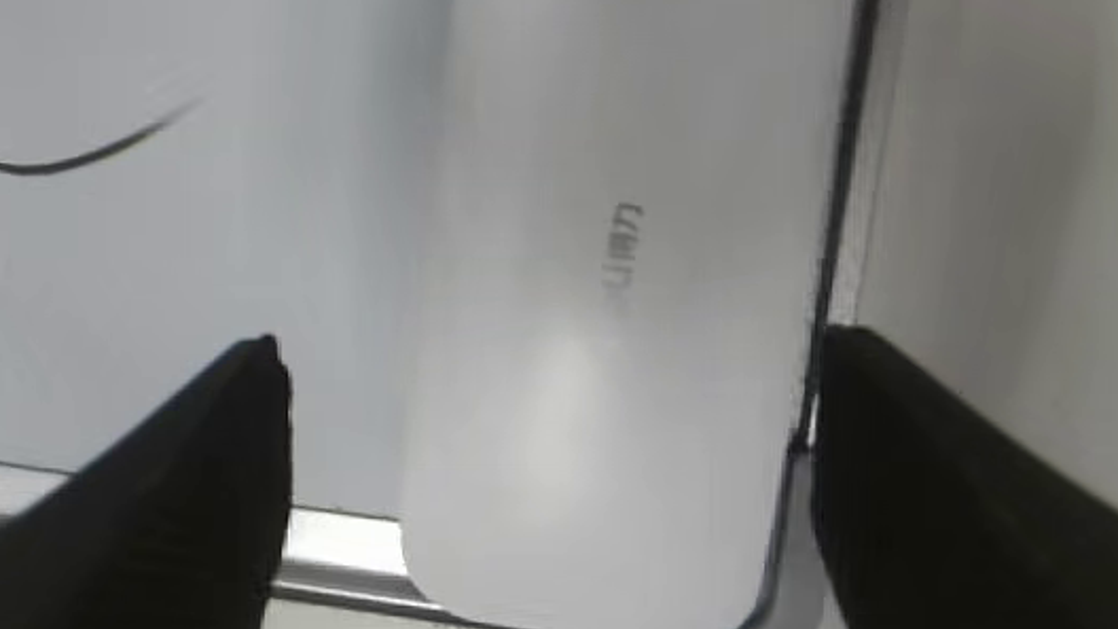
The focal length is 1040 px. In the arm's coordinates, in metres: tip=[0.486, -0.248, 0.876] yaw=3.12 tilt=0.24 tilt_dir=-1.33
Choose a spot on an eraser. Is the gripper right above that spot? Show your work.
Eraser: at (615, 227)
Spot straight below the gripper: (558, 301)
Error right in the image ~ 0.008 m
Error up in the image ~ 0.011 m
Image right, in the arm's axes = (cos(yaw), sin(yaw)) = (cos(3.12), sin(3.12)) = (-1.000, 0.022)
Image up, in the arm's axes = (-sin(yaw), cos(yaw)) = (-0.022, -1.000)
Move = error right * image right + error up * image up = 0.008 * (-1.000, 0.022) + 0.011 * (-0.022, -1.000) = (-0.008, -0.011) m
New position = tip + move = (0.486, -0.248) + (-0.008, -0.011) = (0.478, -0.259) m
Distance to move = sqrt((-0.008)**2 + (-0.011)**2) = 0.014 m
Lined up (within 0.02 m)? 0.014 < 0.02, so yes
